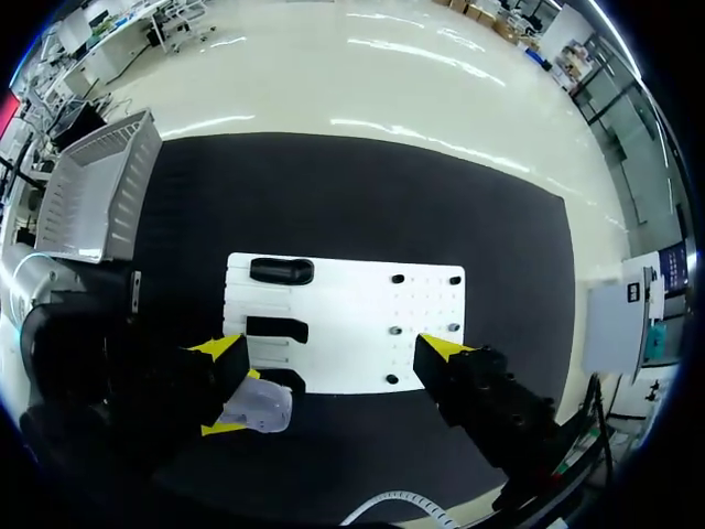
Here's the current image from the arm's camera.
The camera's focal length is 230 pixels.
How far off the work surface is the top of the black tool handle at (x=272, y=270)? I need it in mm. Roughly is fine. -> 34 mm.
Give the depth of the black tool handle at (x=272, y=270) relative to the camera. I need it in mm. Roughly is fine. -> 229 mm.
